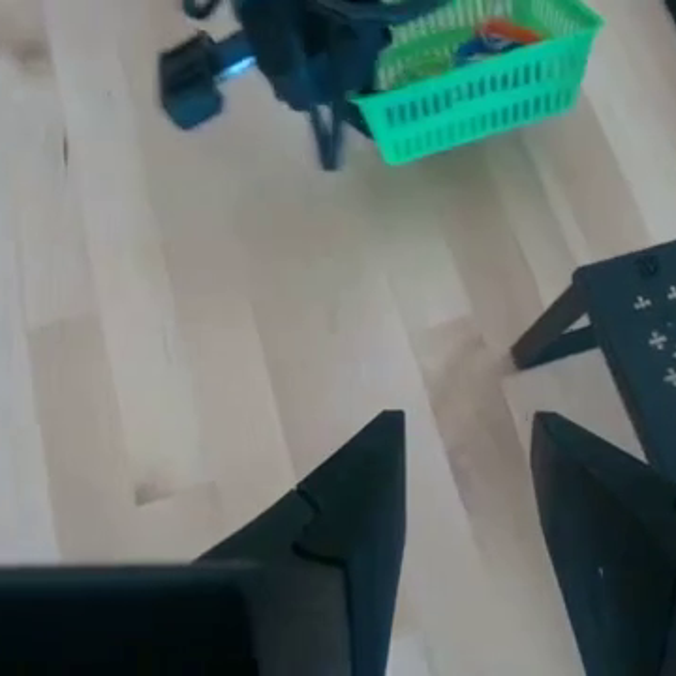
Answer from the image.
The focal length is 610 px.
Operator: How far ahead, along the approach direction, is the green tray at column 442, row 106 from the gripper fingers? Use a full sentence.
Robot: The forward distance from the fingertips along the gripper's axis to the green tray at column 442, row 106 is 11.1 inches.
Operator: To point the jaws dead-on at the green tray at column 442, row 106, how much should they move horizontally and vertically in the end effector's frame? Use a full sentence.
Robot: To line the gripper up with the green tray at column 442, row 106 in its own frame, it should move 0.1 inches to the right and 2.2 inches up.
